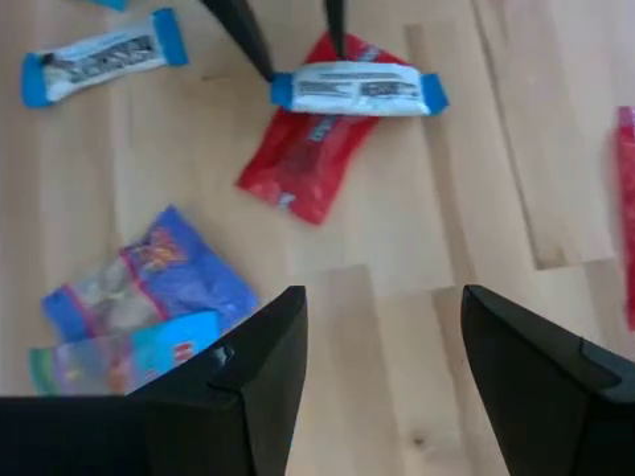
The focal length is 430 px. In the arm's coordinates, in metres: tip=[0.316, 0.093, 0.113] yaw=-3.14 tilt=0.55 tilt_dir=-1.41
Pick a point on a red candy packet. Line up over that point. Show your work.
Red candy packet: pixel (294, 172)
Where the gripper would land: (397, 312)
Offset right in the picture: about -0.055 m
Offset up in the picture: about 0.075 m
Picture right, in the arm's axes = (cos(yaw), sin(yaw)) = (cos(-3.14), sin(-3.14)) = (-1.000, -0.002)
Picture up, in the arm's axes = (-sin(yaw), cos(yaw)) = (0.002, -1.000)
Move = offset right * picture right + offset up * picture up = -0.055 * (-1.000, -0.002) + 0.075 * (0.002, -1.000) = (0.055, -0.075) m
Target = tip + move = (0.316, 0.093) + (0.055, -0.075) = (0.371, 0.018) m
Length of the move = sqrt(0.055^2 + (-0.075)^2) = 0.093 m
Already lined up (within 0.02 m)? 0.093 >= 0.02, so no
